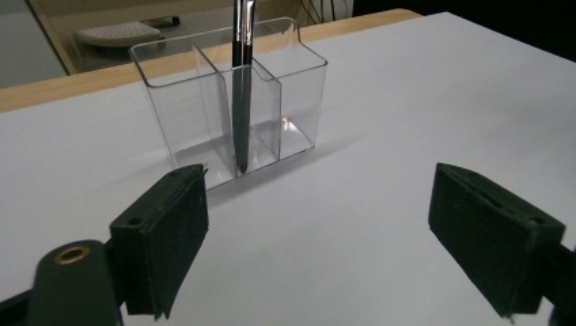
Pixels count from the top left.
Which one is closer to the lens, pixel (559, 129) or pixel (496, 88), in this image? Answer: Pixel (559, 129)
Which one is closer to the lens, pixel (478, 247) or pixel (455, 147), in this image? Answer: Pixel (478, 247)
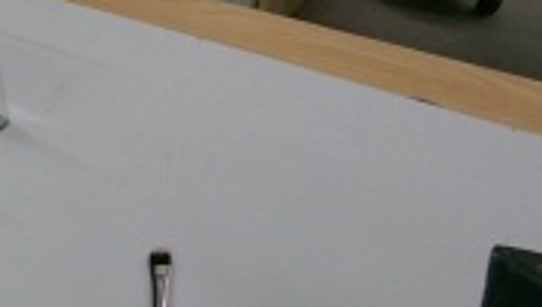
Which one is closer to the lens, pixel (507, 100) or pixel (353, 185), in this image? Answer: Pixel (353, 185)
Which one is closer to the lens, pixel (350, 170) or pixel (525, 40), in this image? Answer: Pixel (350, 170)
